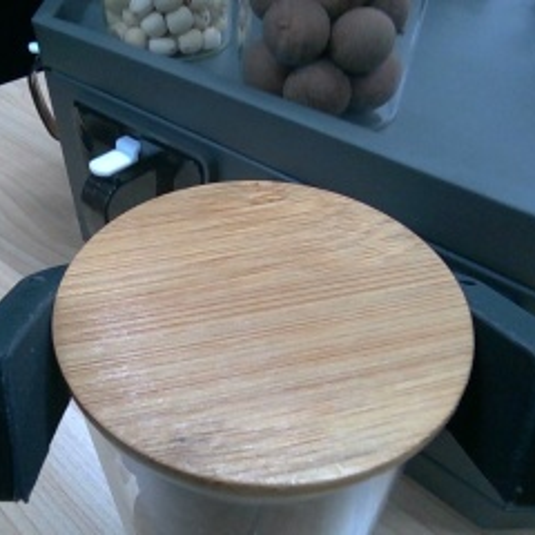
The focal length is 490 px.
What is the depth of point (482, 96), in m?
0.18
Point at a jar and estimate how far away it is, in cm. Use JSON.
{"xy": [179, 27], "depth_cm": 19.7}
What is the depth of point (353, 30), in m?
0.14
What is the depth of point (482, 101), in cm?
17.6
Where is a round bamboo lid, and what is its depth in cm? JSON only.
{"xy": [264, 333], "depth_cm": 5.8}
